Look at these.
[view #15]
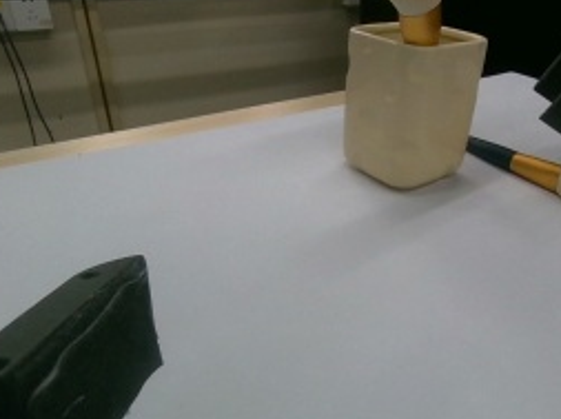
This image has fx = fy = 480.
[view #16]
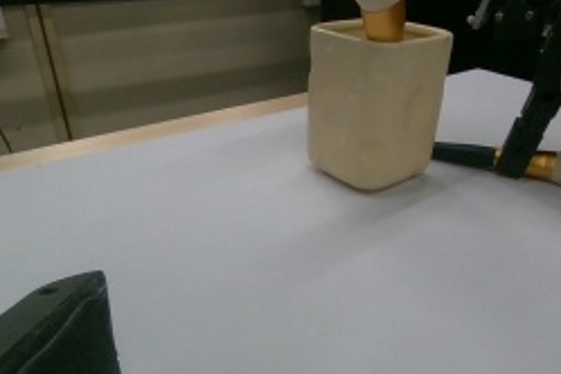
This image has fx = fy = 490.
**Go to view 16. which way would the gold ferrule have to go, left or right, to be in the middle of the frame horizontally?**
left

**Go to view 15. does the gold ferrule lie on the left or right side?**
right

